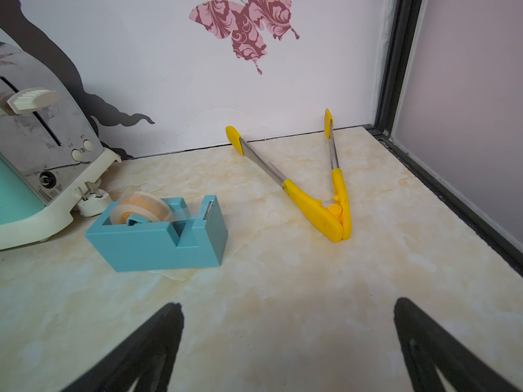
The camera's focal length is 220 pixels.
left/right distance from the fingertips to the blue tape dispenser @ column 158, row 234
Use mm.
Answer:
left by 125 millimeters
How far does the TCP still need to travel forward to reach the level of the blue tape dispenser @ column 158, row 234 (mm)?
Answer:
105 millimeters
